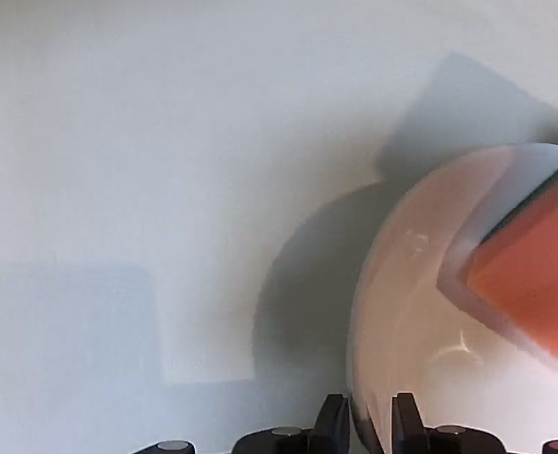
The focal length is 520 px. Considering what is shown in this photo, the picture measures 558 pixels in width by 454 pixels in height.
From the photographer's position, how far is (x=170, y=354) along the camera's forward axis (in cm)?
16.9

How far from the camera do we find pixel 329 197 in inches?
7.73

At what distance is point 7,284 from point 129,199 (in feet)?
0.19

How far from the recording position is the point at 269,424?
0.16 metres

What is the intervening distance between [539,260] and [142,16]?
0.21 metres

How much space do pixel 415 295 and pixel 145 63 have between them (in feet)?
0.51

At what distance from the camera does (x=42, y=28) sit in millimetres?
239

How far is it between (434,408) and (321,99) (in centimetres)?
13.3

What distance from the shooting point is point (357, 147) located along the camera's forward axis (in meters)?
0.21

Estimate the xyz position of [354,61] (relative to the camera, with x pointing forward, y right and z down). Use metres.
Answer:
(0.228, 0.032, -0.076)

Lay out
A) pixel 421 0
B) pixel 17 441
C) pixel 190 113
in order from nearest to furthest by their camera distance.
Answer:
pixel 17 441 < pixel 190 113 < pixel 421 0

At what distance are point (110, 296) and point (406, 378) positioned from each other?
0.354 ft

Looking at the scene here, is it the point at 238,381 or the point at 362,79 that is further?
the point at 362,79

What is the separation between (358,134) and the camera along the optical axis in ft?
0.69

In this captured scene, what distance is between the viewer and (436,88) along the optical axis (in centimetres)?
22.4

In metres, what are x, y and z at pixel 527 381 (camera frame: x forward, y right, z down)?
(0.173, 0.092, 0.057)

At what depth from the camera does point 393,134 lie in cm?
21.0

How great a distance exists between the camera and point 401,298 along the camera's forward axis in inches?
6.69

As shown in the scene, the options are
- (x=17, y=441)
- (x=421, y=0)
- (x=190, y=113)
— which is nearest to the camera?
(x=17, y=441)

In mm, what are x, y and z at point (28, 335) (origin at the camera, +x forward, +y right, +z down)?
(171, -92, 35)

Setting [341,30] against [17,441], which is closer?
[17,441]

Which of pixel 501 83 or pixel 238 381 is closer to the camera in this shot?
pixel 238 381

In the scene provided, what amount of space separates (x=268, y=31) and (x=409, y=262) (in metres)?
0.13
